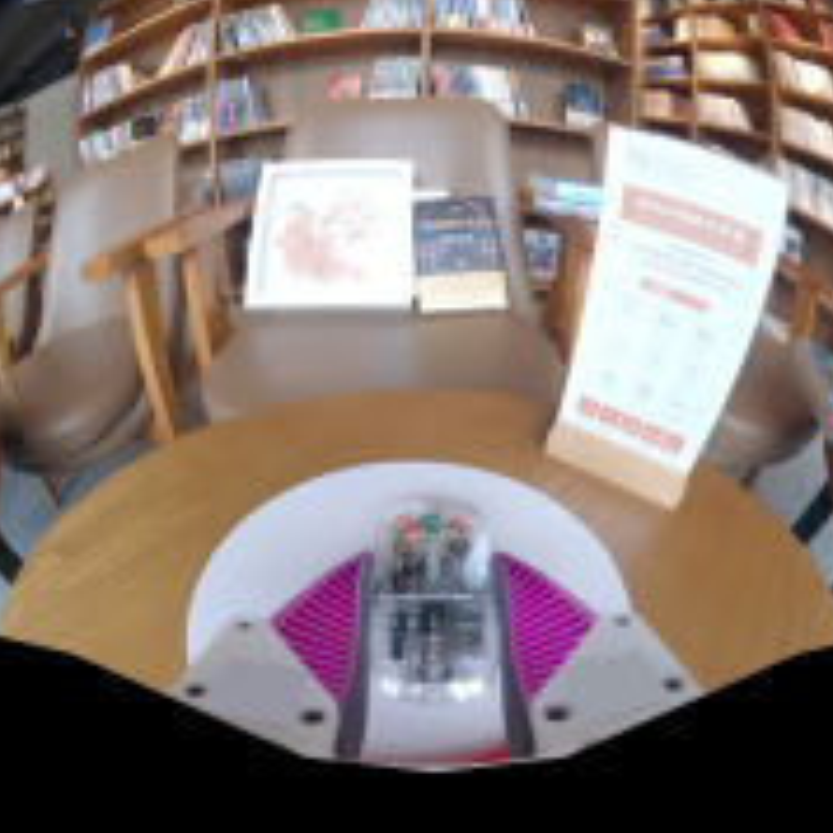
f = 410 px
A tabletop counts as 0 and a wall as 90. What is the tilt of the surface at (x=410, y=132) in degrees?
63 deg.
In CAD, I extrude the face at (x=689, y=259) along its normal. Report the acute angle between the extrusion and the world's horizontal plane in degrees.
1 deg.
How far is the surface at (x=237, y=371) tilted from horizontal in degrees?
1 deg.
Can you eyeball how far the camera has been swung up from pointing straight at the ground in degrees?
50 deg.
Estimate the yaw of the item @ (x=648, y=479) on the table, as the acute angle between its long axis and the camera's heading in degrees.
54 deg.
